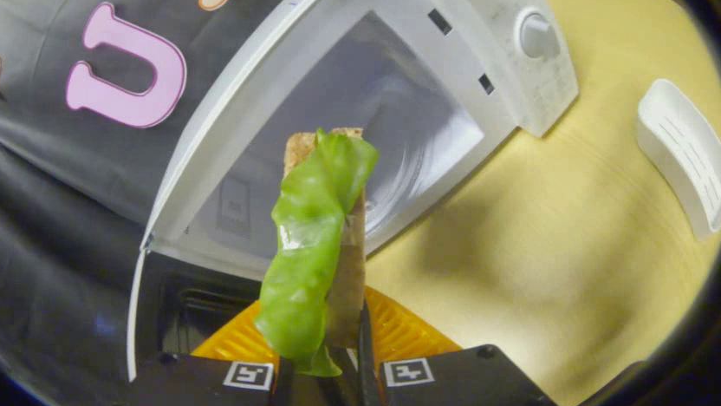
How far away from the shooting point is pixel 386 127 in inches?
11.82

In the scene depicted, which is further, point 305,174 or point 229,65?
point 229,65

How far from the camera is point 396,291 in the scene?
0.32 metres

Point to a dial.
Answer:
[534,36]

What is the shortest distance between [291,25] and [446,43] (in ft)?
0.37

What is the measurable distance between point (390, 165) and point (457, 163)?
8.3 centimetres

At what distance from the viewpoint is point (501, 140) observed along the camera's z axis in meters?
0.27

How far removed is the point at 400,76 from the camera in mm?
241

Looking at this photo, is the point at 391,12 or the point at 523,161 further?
the point at 523,161

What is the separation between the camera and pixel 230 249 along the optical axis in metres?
0.27

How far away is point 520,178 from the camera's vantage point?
25.7cm

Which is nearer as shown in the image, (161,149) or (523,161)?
(523,161)

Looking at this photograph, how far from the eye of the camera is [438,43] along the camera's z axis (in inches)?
6.49

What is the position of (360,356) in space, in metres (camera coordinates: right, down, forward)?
(0.003, 0.062, 0.085)

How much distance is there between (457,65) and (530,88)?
6.9 centimetres

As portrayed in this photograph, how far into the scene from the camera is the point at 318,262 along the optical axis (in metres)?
0.10

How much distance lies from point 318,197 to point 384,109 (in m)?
0.21

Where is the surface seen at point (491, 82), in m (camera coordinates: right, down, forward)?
(0.120, -0.113, 0.202)
